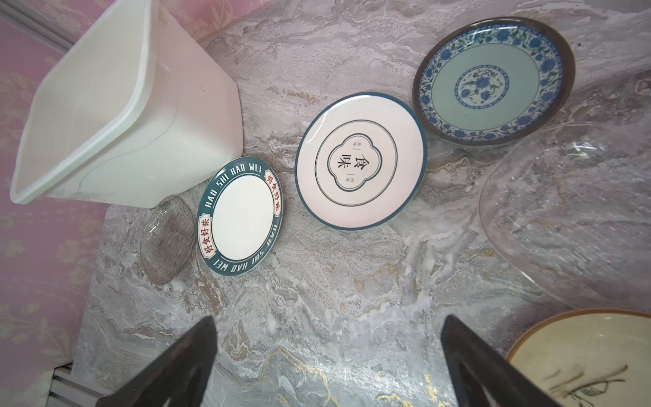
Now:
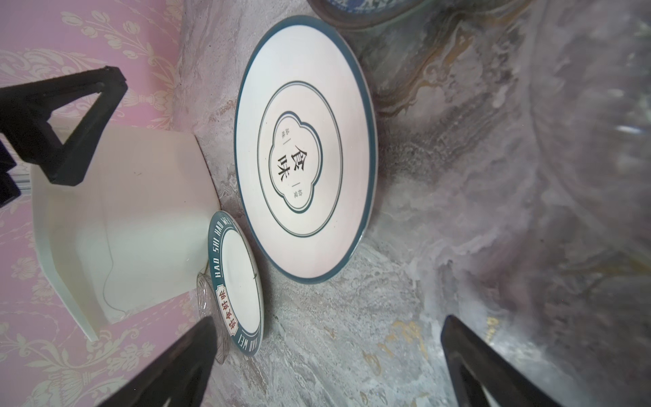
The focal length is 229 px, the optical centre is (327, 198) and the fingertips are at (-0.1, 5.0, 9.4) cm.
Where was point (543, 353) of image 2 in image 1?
[449, 280]
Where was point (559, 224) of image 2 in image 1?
[470, 236]
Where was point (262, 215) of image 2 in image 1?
[308, 179]
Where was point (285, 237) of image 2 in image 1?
[324, 199]
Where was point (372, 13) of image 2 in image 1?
[439, 130]
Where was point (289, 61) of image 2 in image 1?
[381, 114]
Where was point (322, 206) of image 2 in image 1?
[365, 194]
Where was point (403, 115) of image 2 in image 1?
[431, 174]
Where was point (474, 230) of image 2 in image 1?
[442, 230]
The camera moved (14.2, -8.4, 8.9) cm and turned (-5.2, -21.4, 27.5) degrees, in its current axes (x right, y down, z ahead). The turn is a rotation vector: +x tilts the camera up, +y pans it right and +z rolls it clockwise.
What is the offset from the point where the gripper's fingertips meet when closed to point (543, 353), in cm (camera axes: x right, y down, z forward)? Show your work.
Match in image 1: (449, 280)
Lens distortion: small
With the camera's turn undone = (449, 280) rotated by (5.2, 21.4, -27.5) degrees = (620, 171)
Disparity in y = 171 - 353 = -182 px
Pixels from centre = 171 - 198 = -27 px
Depth = (focal length × move down - pixels from centre × move ahead) / disparity = (229 × (-8.4) - (-27) × 8.9) / (-182) = (-1923.6 - (-240.3)) / (-182) = -1683.3 / (-182) = 9.2 cm
Right of the camera ≈ 8.7 cm
Down from the camera ≈ 5.9 cm
Offset = (right, down, depth) - fingertips = (8.7, 5.9, 9.2) - (-0.1, 5.0, 9.4) = (8.8, 0.9, -0.2) cm
Is that point where the fingertips would close? no
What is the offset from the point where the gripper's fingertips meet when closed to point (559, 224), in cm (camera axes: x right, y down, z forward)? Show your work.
Match in image 1: (470, 236)
Lens distortion: small
With the camera's turn undone = (470, 236) rotated by (5.2, 21.4, -27.5) degrees = (629, 101)
Disparity in y = 101 - 224 = -123 px
Pixels from centre = 101 - 198 = -97 px
Depth = (focal length × move down - pixels from centre × move ahead) / disparity = (229 × (-8.4) - (-97) × 8.9) / (-123) = (-1923.6 - (-863.3)) / (-123) = -1060.3 / (-123) = 8.6 cm
Right of the camera = (x - centre x) × depth / focal length = (559 - 327) × 8.6 / 229 = 8.7 cm
Down from the camera = (y - centre y) × depth / focal length = (224 - 198) × 8.6 / 229 = 1.0 cm
Offset = (right, down, depth) - fingertips = (8.7, 1.0, 8.6) - (-0.1, 5.0, 9.4) = (8.8, -4.0, -0.8) cm
Is that point where the fingertips would close? no
